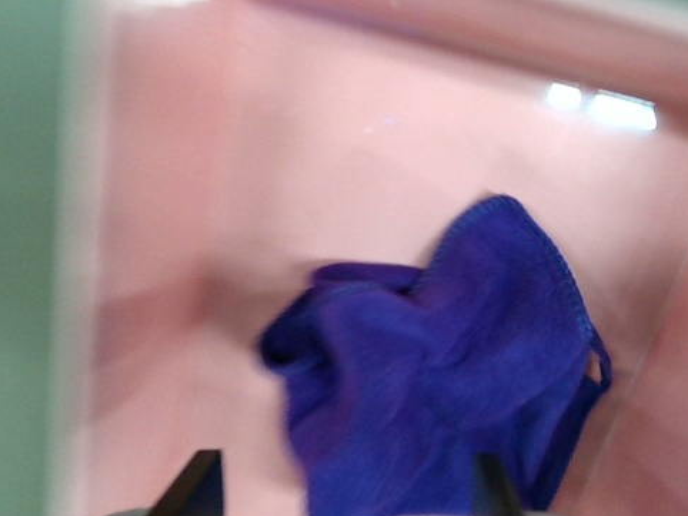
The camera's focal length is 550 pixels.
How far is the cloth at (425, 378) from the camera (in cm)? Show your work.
True span ≈ 15.2 cm
Edge pixels: (286, 418), (595, 330)
Span in the image = √((595 − 286)² + (418 − 330)²) = 321 px
Depth = focal length × true span / span in the image = 550 × 15.2 / 321 = 26.0 cm
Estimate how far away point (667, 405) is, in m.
0.26
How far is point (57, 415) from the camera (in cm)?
29.1
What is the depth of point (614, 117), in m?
0.24
